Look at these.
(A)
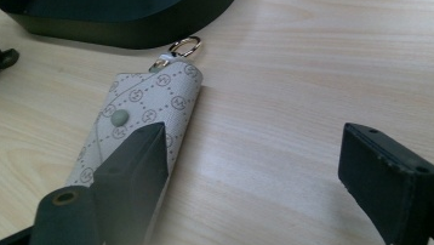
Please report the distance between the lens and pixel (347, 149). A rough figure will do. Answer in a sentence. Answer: The range from the camera to pixel (347, 149) is 9 centimetres.
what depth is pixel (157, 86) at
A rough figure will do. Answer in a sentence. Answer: The depth of pixel (157, 86) is 16 centimetres.
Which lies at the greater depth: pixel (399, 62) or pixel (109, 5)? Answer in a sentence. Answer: Comparing pixel (399, 62) with pixel (109, 5), the object at greater depth is pixel (109, 5).
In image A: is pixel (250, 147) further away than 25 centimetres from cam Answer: No
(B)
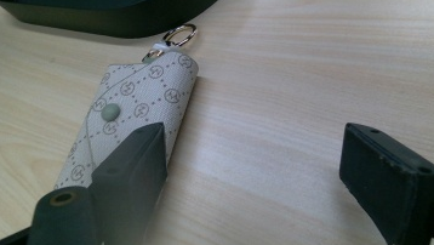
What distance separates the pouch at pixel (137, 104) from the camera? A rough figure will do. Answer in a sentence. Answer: The pouch at pixel (137, 104) appears at a camera distance of 15 centimetres.
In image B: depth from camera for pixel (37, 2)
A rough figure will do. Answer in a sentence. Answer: Measured from the camera, pixel (37, 2) is 30 centimetres away.
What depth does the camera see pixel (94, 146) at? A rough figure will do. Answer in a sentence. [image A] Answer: The camera depth at pixel (94, 146) is 16 centimetres.
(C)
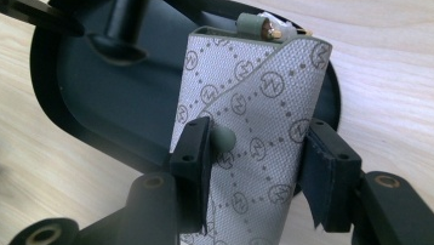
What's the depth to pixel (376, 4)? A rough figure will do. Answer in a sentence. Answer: Measured from the camera, pixel (376, 4) is 19 centimetres away.
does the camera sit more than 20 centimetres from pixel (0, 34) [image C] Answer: Yes
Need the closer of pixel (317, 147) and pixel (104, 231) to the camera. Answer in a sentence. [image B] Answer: Of pixel (317, 147) and pixel (104, 231), nearest the camera position is pixel (104, 231).
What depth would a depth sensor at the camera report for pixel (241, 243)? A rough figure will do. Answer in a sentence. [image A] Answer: The camera depth at pixel (241, 243) is 13 centimetres.
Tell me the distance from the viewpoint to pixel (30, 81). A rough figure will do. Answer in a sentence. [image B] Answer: Pixel (30, 81) has a depth from the camera of 24 centimetres.
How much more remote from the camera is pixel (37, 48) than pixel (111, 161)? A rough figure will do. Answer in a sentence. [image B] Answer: From the viewpoint, pixel (37, 48) is farther than pixel (111, 161) by approximately 18 centimetres.
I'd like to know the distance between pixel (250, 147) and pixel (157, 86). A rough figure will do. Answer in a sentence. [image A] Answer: Pixel (250, 147) and pixel (157, 86) are 7 centimetres apart.
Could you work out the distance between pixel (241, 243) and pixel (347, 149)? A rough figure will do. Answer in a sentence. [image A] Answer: From pixel (241, 243) to pixel (347, 149) it is 7 centimetres.
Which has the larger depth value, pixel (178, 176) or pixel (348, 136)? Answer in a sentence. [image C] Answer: Comparing pixel (348, 136) and pixel (178, 176), the more distant object is pixel (348, 136).
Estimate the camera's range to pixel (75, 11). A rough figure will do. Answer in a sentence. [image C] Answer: Pixel (75, 11) lies at roughly 29 centimetres from the camera.
